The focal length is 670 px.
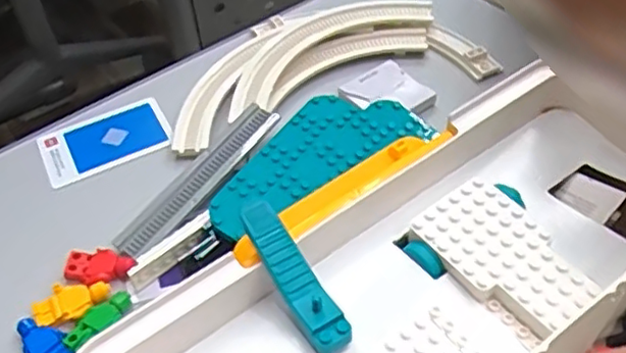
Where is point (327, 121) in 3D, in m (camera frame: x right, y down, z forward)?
(0.009, -0.035, 0.425)

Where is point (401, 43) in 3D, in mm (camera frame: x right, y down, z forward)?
(67, -101, 504)

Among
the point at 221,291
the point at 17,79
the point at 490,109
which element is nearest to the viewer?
the point at 221,291

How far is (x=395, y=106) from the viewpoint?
425 millimetres

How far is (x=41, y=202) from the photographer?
49.6cm

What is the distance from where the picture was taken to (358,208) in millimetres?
308

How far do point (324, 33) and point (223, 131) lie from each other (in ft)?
0.418

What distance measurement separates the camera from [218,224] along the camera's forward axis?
0.366 m

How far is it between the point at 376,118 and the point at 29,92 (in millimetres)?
1150

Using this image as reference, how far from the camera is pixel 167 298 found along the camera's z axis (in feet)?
0.888

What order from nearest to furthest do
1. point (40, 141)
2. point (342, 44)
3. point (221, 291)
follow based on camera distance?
1. point (221, 291)
2. point (40, 141)
3. point (342, 44)

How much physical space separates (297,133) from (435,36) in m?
0.163

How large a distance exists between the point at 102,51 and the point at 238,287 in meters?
1.270

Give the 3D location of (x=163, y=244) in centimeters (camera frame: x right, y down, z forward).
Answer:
(-8.3, 3.8, 36.8)

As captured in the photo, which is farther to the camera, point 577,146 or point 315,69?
point 315,69

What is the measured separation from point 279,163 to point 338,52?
5.44 inches

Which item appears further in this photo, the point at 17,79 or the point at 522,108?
the point at 17,79

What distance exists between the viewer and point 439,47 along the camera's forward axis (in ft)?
1.648

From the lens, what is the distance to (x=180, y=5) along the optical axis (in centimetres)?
117.7

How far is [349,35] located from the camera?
0.509 m

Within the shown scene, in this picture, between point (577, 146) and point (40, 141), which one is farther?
point (40, 141)

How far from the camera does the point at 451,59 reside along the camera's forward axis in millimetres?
495

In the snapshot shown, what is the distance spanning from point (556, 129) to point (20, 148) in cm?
33.9
